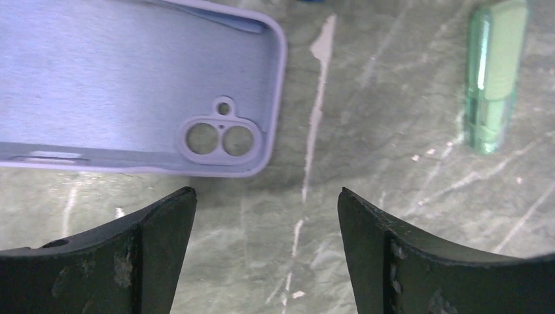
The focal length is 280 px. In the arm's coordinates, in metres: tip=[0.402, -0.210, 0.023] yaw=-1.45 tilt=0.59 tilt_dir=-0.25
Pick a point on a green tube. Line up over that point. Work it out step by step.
Green tube: at (500, 19)
Going straight down, the gripper lands at: (261, 183)
Error right in the image: about 0.116 m
Error up in the image: about 0.086 m
Image right, in the arm's axes = (cos(yaw), sin(yaw)) = (cos(-1.45), sin(-1.45)) = (0.121, -0.993)
Image up, in the arm's axes = (-sin(yaw), cos(yaw)) = (0.993, 0.121)
Move = error right * image right + error up * image up = 0.116 * (0.121, -0.993) + 0.086 * (0.993, 0.121) = (0.099, -0.105) m
Target = tip + move = (0.402, -0.210) + (0.099, -0.105) = (0.501, -0.315) m
Length of the move = sqrt(0.099^2 + (-0.105)^2) = 0.144 m
Lined up before the move (within 0.02 m)? 0.144 >= 0.02, so no
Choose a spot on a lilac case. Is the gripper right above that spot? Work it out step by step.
Lilac case: at (131, 73)
Going straight down, the gripper lands at: (261, 183)
Error right in the image: about -0.058 m
Error up in the image: about 0.059 m
Image right, in the arm's axes = (cos(yaw), sin(yaw)) = (cos(-1.45), sin(-1.45)) = (0.121, -0.993)
Image up, in the arm's axes = (-sin(yaw), cos(yaw)) = (0.993, 0.121)
Move = error right * image right + error up * image up = -0.058 * (0.121, -0.993) + 0.059 * (0.993, 0.121) = (0.052, 0.065) m
Target = tip + move = (0.402, -0.210) + (0.052, 0.065) = (0.454, -0.145) m
Length of the move = sqrt(0.052^2 + 0.065^2) = 0.083 m
Lined up (within 0.02 m)? 0.083 >= 0.02, so no
